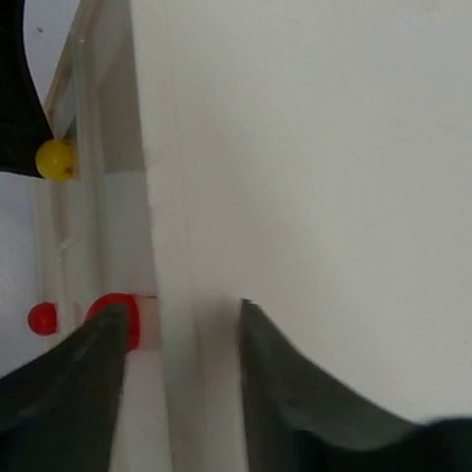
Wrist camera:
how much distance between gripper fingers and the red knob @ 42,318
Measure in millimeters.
My estimate: 187 mm.
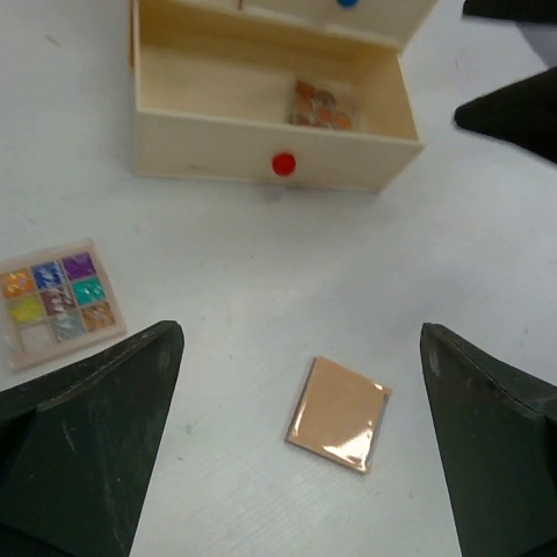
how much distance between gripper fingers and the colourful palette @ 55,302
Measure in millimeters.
My estimate: 227 mm.
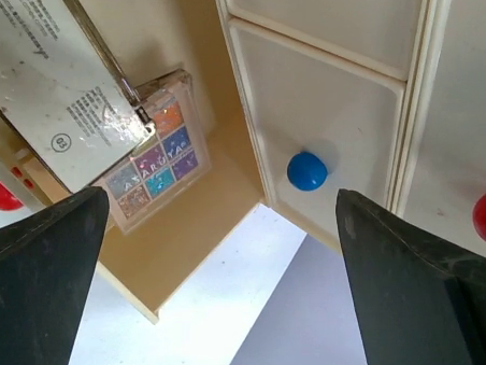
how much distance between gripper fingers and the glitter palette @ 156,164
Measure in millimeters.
My estimate: 108 mm.
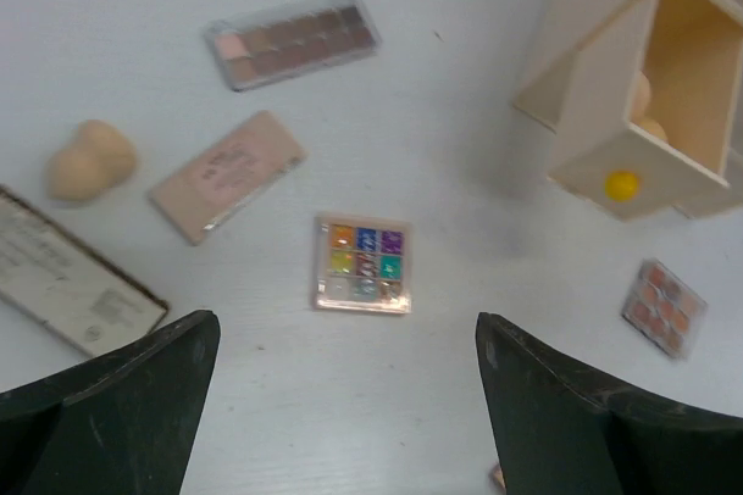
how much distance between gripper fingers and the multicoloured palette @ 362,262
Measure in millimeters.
My estimate: 208 mm.
